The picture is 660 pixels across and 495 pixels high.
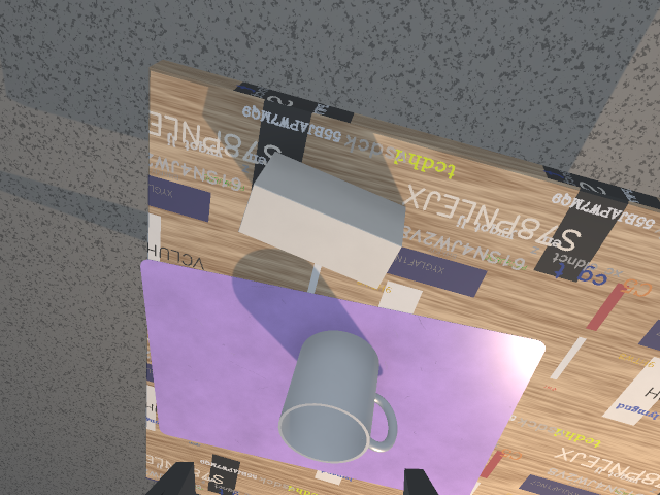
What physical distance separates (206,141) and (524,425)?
45.7 centimetres

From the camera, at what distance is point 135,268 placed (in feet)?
4.952

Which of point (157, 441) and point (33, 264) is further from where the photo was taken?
point (33, 264)

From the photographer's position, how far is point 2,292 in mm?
1671

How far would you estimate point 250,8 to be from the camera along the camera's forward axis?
1049 millimetres

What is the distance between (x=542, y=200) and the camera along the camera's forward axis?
419 millimetres

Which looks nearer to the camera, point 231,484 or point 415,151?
point 415,151

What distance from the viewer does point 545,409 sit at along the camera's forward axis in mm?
552

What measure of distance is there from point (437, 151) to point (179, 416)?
493 millimetres

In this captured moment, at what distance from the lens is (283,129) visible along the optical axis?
424 millimetres

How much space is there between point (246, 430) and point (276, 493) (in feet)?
0.467

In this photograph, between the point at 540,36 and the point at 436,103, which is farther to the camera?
the point at 436,103

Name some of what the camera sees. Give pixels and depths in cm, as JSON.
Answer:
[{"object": "block", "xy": [324, 220], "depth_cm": 39.1}, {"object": "mug", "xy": [339, 386], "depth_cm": 47.9}]

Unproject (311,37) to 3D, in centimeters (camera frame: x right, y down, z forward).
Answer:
(-3.8, -43.9, 106.0)

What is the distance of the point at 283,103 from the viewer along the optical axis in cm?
41.6

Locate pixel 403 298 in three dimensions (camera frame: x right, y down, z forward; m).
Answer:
(0.073, 0.050, 0.501)

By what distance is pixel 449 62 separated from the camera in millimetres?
1041

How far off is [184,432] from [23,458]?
2078 millimetres
